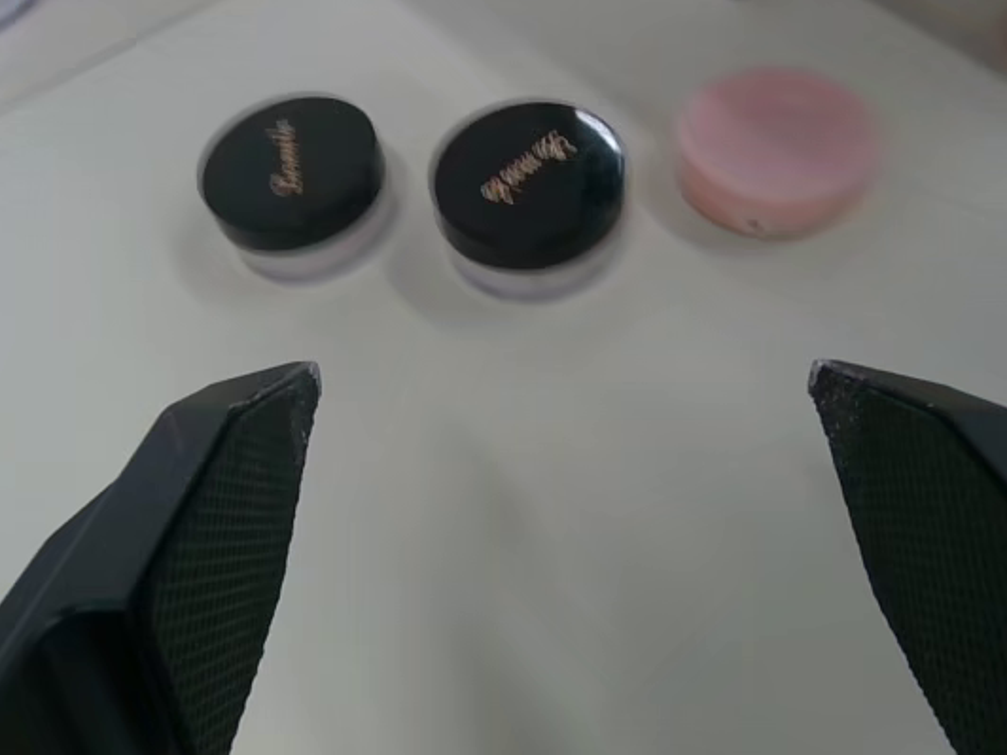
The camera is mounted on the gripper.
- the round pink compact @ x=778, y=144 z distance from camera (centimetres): 21
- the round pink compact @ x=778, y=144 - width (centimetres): 5
